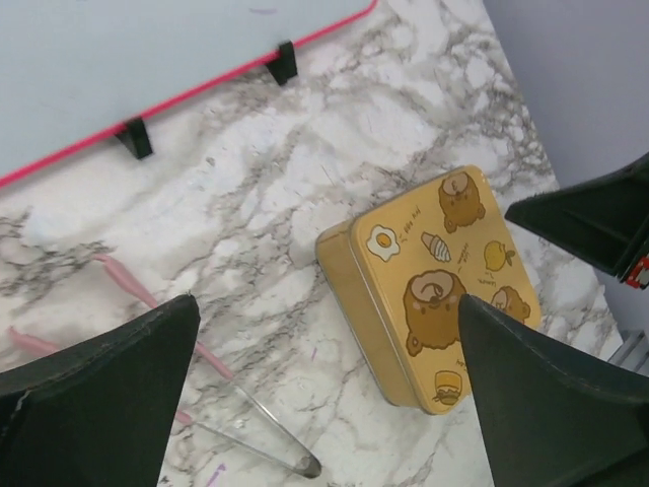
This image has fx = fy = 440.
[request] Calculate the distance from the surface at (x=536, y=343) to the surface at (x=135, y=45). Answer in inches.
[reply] 12.1 inches
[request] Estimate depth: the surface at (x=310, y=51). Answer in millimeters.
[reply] 443 millimeters
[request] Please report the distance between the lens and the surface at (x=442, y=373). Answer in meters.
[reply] 0.371 meters
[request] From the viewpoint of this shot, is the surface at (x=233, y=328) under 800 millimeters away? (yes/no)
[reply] yes
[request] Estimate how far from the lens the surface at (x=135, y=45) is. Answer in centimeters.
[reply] 29.8 centimeters
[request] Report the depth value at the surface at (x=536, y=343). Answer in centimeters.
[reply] 9.6 centimeters
